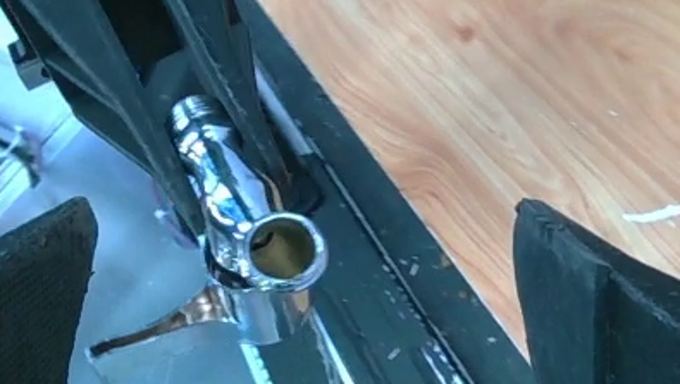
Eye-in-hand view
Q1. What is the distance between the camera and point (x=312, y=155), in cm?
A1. That's 61.4 cm.

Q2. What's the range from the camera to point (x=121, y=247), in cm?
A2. 71.6 cm or so.

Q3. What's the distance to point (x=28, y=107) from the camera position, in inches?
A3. Depth: 34.6 in.

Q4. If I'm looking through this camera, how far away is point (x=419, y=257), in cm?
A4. Looks like 52.4 cm.

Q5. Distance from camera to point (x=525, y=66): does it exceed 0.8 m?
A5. Nope.

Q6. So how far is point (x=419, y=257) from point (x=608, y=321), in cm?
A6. Straight line: 42.7 cm.

